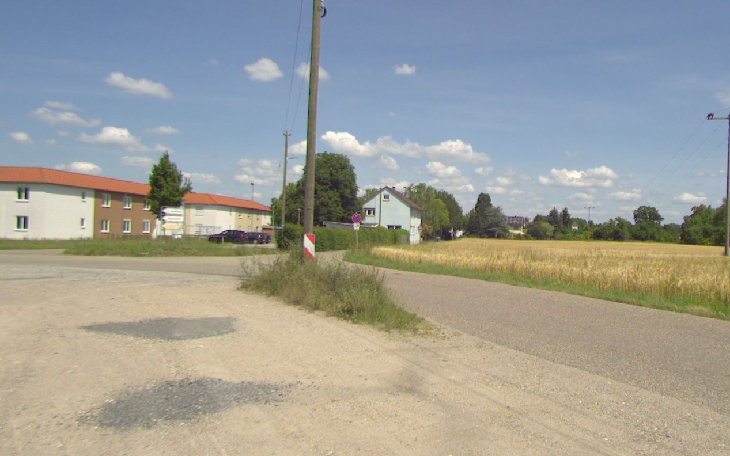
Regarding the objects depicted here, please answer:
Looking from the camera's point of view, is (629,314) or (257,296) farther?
(257,296)

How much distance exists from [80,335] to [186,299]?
3.99 metres

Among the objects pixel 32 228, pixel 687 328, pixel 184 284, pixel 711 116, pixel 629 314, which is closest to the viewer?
pixel 687 328

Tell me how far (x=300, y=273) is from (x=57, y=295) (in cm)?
566

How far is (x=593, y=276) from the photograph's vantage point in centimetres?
1468

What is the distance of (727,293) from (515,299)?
15.4ft

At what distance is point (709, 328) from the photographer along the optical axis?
7816 millimetres

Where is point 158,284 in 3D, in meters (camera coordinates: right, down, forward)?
(-5.22, 1.39, 15.34)

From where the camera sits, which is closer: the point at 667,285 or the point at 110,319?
the point at 110,319

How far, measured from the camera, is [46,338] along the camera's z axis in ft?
25.1

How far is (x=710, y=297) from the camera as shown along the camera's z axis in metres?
11.4

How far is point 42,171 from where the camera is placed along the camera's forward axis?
6292cm

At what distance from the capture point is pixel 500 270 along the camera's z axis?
19181mm

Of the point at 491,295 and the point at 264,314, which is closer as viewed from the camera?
the point at 264,314

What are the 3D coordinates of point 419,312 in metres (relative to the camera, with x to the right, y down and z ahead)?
(0.93, 1.35, 9.45)

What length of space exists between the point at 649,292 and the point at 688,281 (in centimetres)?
88

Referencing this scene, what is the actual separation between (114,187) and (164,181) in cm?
3522

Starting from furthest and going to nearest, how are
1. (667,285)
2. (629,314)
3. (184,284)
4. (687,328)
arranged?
(184,284)
(667,285)
(629,314)
(687,328)

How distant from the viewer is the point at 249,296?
39.3 ft

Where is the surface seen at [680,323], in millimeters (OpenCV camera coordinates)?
(4788, 1394, 8198)

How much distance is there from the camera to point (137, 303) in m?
11.2

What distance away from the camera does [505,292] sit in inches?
482

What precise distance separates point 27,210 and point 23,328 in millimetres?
58251
